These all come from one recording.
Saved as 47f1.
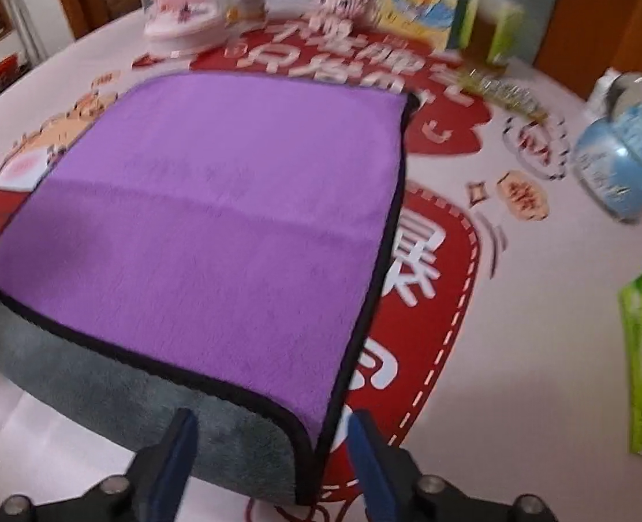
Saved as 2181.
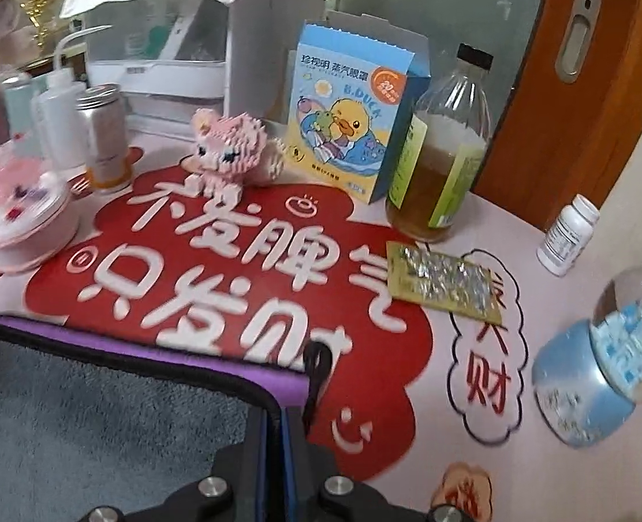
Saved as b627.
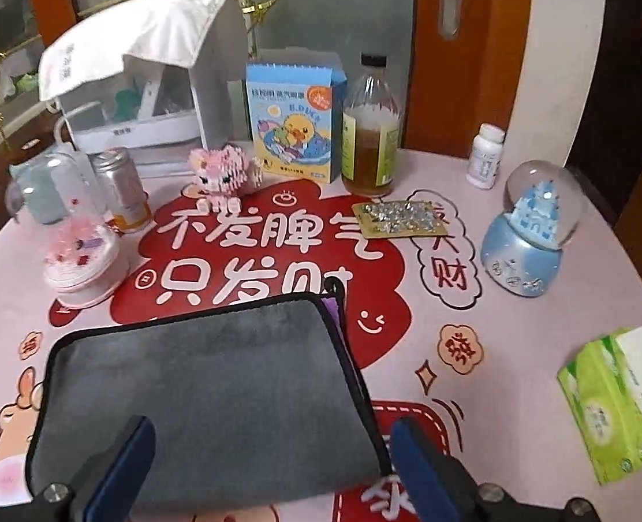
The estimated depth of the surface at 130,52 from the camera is 34.4 centimetres.
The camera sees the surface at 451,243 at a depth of 43.7 centimetres.
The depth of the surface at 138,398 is 25.9 centimetres.
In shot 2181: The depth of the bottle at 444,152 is 28.8 centimetres.
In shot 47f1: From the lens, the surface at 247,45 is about 38.0 centimetres away.
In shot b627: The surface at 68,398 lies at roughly 24.5 centimetres from the camera.
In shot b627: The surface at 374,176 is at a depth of 46.5 centimetres.
